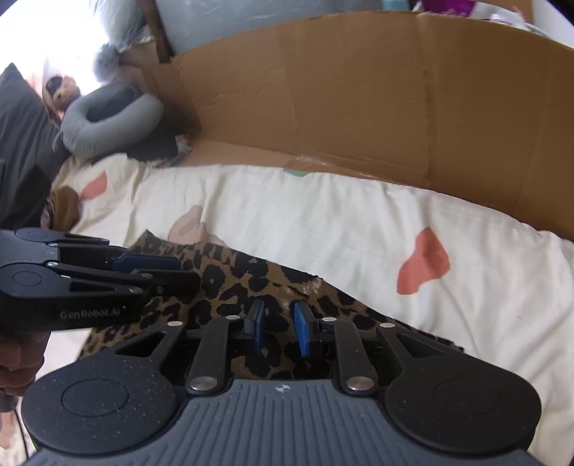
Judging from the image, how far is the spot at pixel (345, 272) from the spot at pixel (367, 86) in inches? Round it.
8 inches
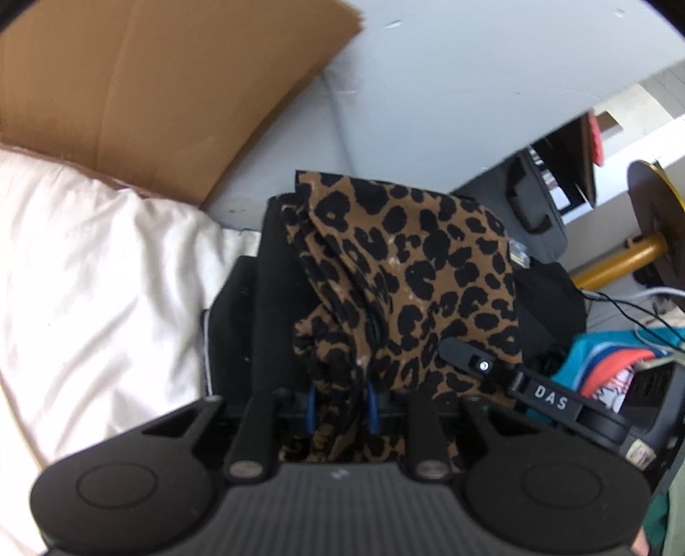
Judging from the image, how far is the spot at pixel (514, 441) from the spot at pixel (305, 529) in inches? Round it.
2 inches
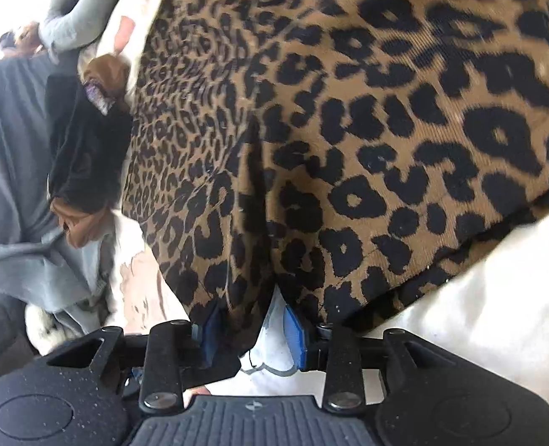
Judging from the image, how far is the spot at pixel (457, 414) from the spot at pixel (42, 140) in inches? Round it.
31 inches
